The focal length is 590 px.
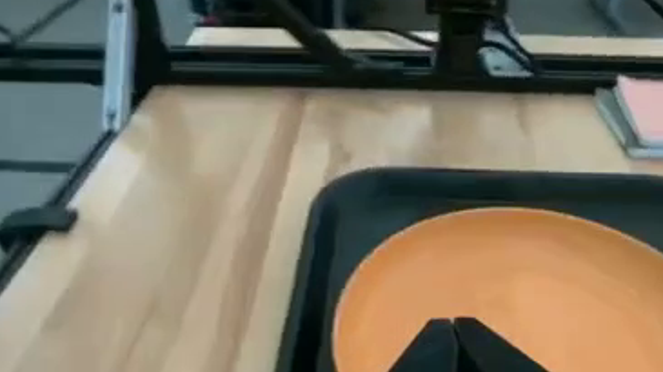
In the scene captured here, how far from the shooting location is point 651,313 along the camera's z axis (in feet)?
1.220

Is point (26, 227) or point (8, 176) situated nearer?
point (26, 227)

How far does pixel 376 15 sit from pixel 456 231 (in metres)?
2.948

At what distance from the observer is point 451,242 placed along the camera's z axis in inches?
16.78

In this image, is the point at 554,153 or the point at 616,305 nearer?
the point at 616,305

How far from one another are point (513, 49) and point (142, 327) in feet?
1.714

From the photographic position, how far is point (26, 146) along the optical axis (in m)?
2.603

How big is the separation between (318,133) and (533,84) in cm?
26.4

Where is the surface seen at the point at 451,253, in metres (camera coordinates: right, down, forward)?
(0.089, 0.050, 0.423)

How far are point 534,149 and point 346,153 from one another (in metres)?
0.190

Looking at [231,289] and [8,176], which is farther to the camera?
[8,176]

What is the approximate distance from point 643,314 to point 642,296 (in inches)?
0.60

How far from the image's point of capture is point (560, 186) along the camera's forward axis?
49.7cm

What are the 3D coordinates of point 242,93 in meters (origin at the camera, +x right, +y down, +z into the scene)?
(-0.100, -0.105, 0.703)

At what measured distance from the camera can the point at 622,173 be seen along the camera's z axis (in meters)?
0.498

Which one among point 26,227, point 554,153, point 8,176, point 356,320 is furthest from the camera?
point 8,176

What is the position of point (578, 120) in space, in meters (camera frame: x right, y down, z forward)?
(0.270, -0.072, 0.624)

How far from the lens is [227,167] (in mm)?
574

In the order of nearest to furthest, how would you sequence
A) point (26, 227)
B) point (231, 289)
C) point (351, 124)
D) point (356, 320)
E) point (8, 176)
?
1. point (356, 320)
2. point (231, 289)
3. point (26, 227)
4. point (351, 124)
5. point (8, 176)

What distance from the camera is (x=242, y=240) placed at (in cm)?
48.1

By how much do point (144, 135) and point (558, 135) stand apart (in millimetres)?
428

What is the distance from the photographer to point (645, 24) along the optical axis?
10.962 feet

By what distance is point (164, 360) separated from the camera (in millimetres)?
382
